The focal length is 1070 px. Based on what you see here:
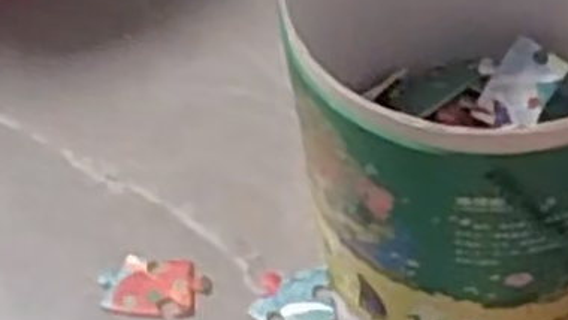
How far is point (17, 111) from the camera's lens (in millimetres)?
670

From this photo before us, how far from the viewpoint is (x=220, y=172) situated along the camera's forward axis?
625mm

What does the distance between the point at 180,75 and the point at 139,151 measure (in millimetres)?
61

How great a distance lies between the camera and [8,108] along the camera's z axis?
0.672 m

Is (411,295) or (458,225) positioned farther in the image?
(411,295)

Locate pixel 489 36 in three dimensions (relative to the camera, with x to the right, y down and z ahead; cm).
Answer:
(11.3, -6.8, 58.1)

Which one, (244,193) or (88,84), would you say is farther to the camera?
(88,84)

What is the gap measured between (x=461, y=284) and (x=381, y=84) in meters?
0.152

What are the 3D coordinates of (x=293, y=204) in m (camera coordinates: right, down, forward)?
(0.006, 0.024, 0.603)

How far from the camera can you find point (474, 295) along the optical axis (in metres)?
0.482

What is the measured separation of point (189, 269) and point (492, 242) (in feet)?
0.664

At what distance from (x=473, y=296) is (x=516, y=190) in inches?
3.42

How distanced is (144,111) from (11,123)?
0.260 feet

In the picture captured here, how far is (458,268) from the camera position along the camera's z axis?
466 millimetres

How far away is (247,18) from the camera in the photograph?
0.692 m

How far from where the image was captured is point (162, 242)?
0.602 meters

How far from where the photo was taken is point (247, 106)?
25.66 inches

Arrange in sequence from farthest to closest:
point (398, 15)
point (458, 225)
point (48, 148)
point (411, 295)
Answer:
point (48, 148) > point (398, 15) > point (411, 295) > point (458, 225)

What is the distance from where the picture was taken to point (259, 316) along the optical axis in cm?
56.7

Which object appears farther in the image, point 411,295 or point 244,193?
point 244,193

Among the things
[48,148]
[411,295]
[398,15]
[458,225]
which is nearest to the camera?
[458,225]

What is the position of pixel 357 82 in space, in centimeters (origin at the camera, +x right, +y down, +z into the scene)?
(4.1, -4.3, 60.0)

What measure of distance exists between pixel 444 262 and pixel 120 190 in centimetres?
23.3
